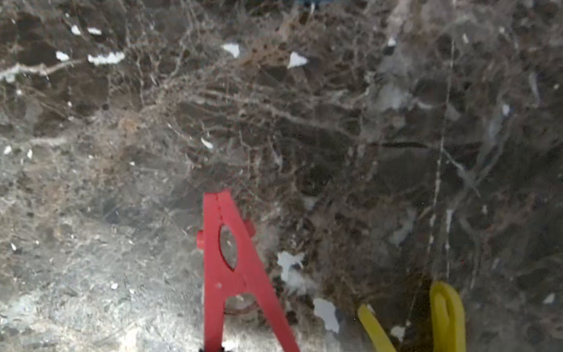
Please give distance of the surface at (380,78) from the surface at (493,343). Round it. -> 4 inches
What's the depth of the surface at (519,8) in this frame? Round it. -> 6 inches
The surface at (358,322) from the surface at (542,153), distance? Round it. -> 4 inches
